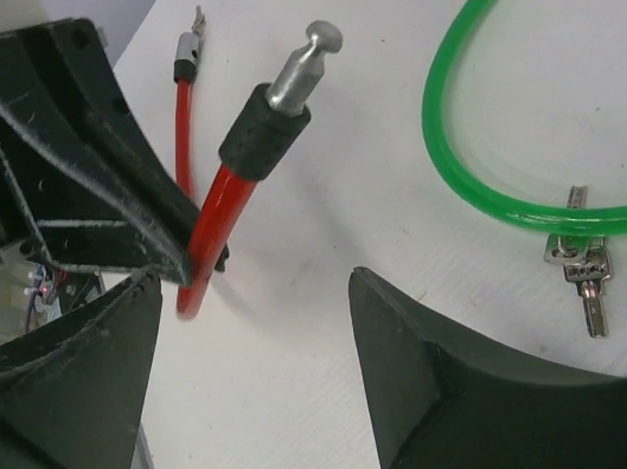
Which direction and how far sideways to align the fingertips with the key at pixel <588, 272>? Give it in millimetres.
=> right by 149 millimetres
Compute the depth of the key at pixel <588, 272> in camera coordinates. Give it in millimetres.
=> 206 millimetres
